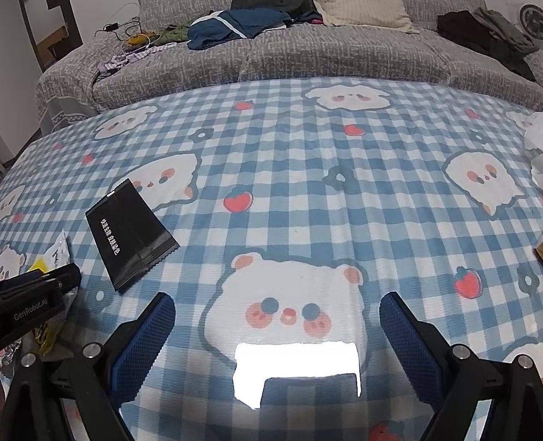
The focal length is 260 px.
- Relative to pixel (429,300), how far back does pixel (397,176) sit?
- Measured from the camera, pixel (397,176) sits behind pixel (429,300) by 7 cm.
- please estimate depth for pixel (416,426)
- From the lens, pixel (416,426) is about 9 cm away.
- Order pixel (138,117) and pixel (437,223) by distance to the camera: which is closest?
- Of the two, pixel (138,117) and pixel (437,223), the one nearest the camera is pixel (437,223).
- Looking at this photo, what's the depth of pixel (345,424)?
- The distance between the camera and pixel (345,424) comes out to 10 cm.
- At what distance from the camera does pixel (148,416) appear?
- The distance from the camera to pixel (148,416) is 11 cm.
